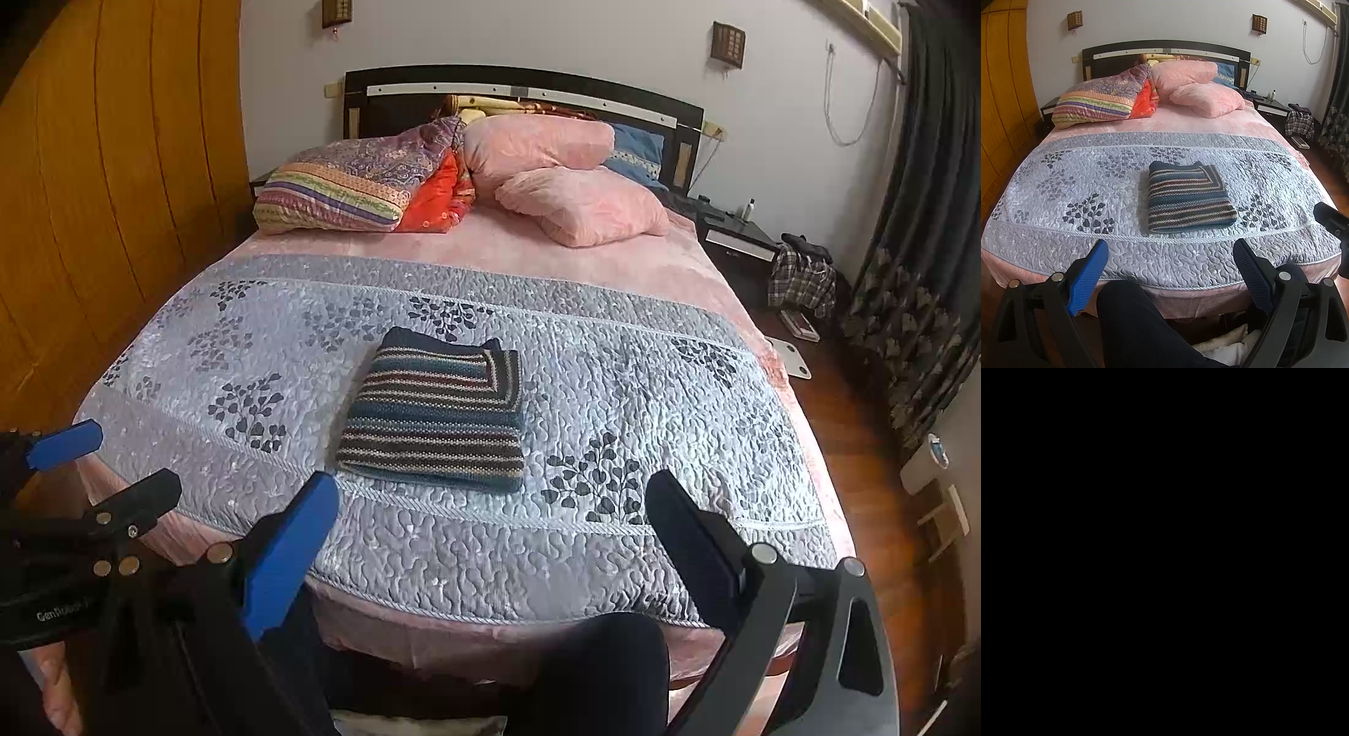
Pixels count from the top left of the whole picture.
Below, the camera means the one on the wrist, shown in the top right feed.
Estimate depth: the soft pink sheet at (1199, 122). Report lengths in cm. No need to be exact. ~105 cm
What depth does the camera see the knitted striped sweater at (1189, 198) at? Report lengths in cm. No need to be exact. ~52 cm
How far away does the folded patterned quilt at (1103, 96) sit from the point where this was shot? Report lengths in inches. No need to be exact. ~35 in
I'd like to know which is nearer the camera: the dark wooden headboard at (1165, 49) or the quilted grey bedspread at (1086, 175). the quilted grey bedspread
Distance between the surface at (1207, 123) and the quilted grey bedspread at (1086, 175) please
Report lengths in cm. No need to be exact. ~79 cm
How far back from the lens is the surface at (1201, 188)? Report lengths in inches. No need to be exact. ~22 in
